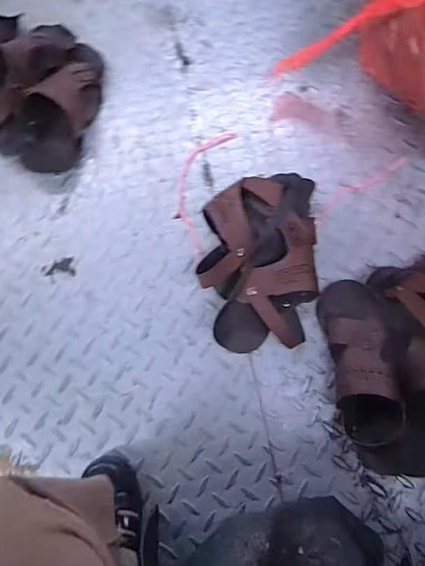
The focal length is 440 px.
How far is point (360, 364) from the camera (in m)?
0.59
